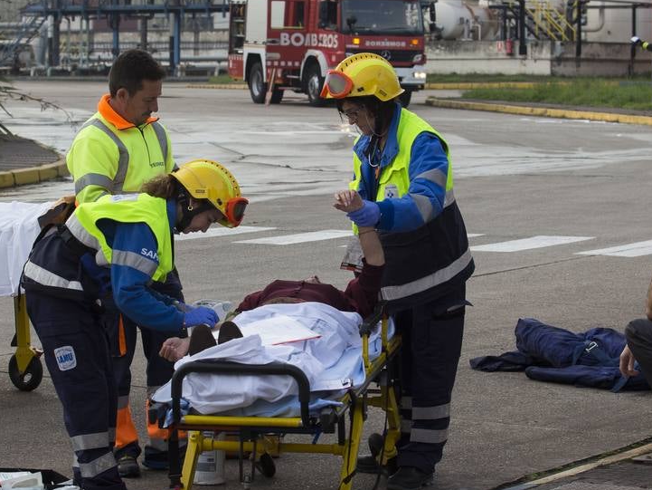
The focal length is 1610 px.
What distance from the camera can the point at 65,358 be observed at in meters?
6.57

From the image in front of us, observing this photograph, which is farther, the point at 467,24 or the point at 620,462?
the point at 467,24

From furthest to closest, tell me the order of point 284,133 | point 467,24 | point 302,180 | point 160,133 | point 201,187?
point 467,24, point 284,133, point 302,180, point 160,133, point 201,187

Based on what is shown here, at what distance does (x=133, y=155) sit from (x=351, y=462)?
7.91ft

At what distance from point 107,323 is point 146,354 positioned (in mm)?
376

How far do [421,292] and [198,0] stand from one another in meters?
61.3

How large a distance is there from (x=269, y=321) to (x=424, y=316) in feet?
2.66

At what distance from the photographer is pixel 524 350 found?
9568 millimetres

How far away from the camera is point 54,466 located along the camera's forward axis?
24.0ft

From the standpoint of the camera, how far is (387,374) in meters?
7.12

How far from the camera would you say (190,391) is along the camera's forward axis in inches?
236

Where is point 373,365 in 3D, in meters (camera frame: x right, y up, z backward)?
(0.20, -0.49, -6.62)

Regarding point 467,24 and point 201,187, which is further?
point 467,24

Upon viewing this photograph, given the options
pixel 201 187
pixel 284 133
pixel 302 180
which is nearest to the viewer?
pixel 201 187

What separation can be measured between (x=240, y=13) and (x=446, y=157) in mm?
35878

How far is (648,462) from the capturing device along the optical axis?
731 cm

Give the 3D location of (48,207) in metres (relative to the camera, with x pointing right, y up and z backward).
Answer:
(-1.35, 0.18, -7.75)

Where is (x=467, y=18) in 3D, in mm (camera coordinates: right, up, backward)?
(4709, 7556, -53821)

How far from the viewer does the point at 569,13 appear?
54.1 meters

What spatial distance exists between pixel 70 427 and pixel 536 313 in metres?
5.33

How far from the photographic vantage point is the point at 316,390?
6.01 m

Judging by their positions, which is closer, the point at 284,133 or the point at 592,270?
the point at 592,270

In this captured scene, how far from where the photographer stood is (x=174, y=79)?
192ft
